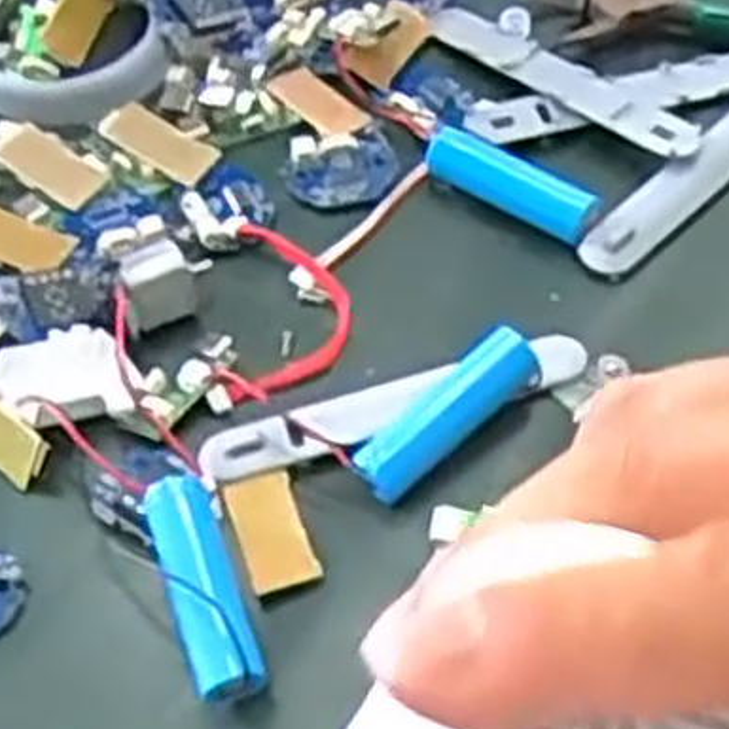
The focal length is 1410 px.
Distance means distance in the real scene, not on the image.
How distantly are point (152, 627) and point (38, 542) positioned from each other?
35 millimetres

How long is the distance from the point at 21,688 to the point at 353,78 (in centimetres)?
19.5

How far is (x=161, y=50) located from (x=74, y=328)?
0.322ft

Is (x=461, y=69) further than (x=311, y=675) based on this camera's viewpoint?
Yes

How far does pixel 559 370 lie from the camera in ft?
1.13

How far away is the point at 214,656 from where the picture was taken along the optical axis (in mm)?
291

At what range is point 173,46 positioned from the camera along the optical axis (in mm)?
405

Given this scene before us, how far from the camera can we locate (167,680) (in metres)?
0.30

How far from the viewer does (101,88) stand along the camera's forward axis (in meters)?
0.40

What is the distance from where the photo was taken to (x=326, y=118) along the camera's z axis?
1.305 feet

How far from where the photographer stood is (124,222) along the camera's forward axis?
1.234ft

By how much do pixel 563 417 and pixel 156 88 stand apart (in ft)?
0.51

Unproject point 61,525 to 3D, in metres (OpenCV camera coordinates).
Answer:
(-0.069, 0.037, 0.324)

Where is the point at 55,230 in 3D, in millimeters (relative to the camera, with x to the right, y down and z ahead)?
(-81, -35, 376)

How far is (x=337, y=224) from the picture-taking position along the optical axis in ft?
1.25

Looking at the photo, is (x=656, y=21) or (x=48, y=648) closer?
(x=48, y=648)

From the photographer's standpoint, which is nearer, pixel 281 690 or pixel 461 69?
pixel 281 690

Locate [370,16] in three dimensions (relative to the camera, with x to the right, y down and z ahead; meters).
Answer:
(0.002, -0.099, 0.402)

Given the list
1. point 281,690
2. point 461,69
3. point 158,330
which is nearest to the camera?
point 281,690

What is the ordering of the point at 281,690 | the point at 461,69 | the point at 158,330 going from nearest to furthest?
the point at 281,690
the point at 158,330
the point at 461,69

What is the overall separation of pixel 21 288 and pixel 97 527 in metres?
0.07

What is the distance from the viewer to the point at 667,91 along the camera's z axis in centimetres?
39.4

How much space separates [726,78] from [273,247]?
0.14 m
